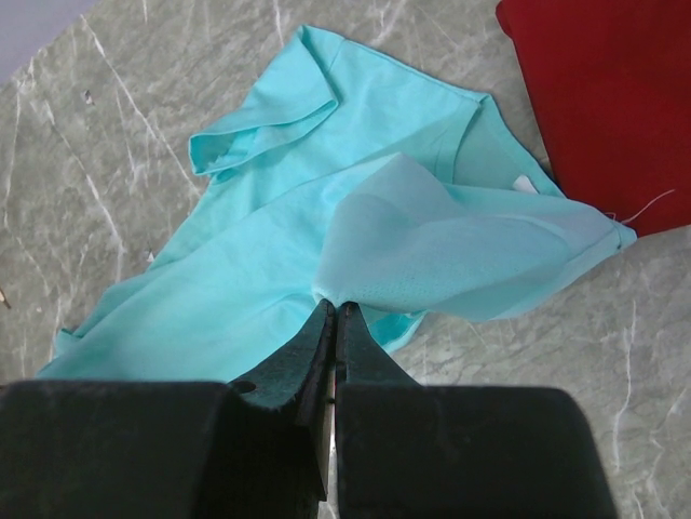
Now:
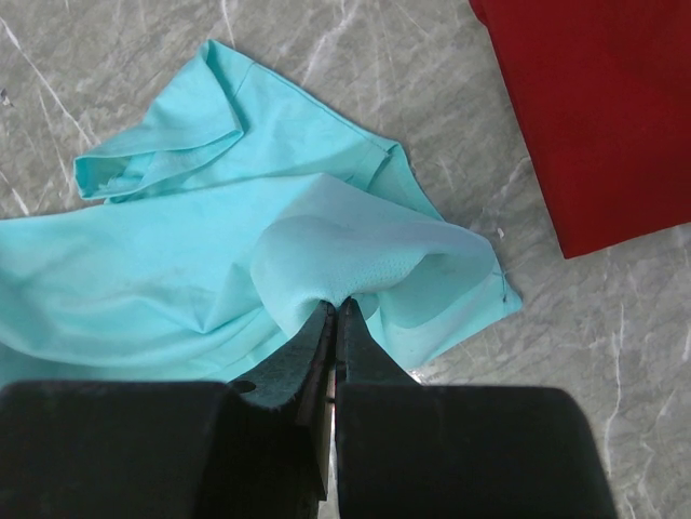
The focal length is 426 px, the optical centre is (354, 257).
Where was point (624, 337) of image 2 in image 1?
[636, 333]
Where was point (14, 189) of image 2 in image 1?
[88, 176]
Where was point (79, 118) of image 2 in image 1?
[147, 115]
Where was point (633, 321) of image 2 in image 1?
[644, 318]
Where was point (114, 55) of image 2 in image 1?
[182, 62]
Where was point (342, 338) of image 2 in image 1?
on the gripper
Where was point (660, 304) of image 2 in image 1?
[672, 302]
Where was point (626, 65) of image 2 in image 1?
[641, 73]
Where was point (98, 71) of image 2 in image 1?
[167, 75]
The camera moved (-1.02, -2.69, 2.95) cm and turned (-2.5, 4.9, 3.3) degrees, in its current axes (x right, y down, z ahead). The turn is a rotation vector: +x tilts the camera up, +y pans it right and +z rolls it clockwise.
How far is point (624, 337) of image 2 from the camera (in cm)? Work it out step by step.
In image 1: (636, 333)
Lens distortion: small
Without the rotation = (636, 333) rotated by (2.5, -4.9, -3.3) degrees = (588, 296)
Disparity in y = 296 - 337 = -41 px
Pixels from centre = 296 - 257 = 39 px
Depth = (focal length × move down - pixels from centre × move ahead) / disparity = (426 × (-2.69) - 39 × 2.95) / (-41) = (-1145.94 - 115.05) / (-41) = -1260.99 / (-41) = 30.8 cm
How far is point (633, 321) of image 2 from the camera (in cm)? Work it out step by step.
In image 1: (644, 318)
Lens distortion: small
Without the rotation = (644, 318) rotated by (2.5, -4.9, -3.3) degrees = (595, 282)
Disparity in y = 282 - 321 = -39 px
Pixels from centre = 282 - 257 = 25 px
Depth = (focal length × move down - pixels from centre × move ahead) / disparity = (426 × (-2.69) - 25 × 2.95) / (-39) = (-1145.94 - 73.75) / (-39) = -1219.69 / (-39) = 31.3 cm
